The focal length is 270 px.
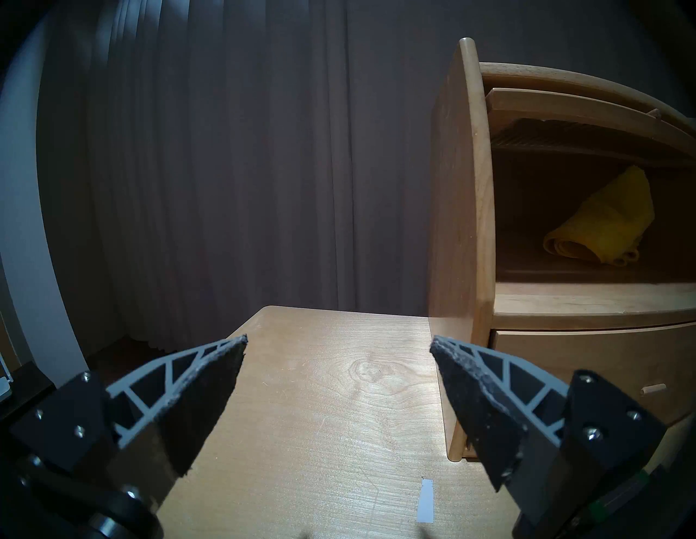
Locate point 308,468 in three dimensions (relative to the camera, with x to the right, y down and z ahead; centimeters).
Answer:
(-3.7, 20.4, 24.7)

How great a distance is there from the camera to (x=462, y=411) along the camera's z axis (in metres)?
0.083

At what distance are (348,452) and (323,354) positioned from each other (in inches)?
7.13

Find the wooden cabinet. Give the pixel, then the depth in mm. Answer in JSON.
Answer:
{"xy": [457, 226], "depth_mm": 255}

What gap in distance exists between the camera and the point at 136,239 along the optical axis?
1.377 metres

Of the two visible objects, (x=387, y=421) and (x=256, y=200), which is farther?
(x=256, y=200)

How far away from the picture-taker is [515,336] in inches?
7.46

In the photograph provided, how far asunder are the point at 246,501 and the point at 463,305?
0.887 feet

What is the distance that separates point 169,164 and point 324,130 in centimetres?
81.8

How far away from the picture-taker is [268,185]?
1.104 meters

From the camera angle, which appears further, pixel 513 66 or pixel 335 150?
pixel 335 150

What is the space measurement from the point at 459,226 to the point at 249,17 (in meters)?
1.366

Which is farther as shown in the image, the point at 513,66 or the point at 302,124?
the point at 302,124

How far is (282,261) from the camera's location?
3.892ft

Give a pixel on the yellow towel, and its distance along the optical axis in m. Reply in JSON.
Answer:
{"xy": [598, 226], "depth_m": 0.265}

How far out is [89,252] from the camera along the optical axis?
4.635 feet

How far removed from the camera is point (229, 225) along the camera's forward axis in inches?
47.37

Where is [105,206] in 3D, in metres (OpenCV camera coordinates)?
(-1.463, -0.380, 1.387)

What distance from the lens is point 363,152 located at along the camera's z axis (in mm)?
983
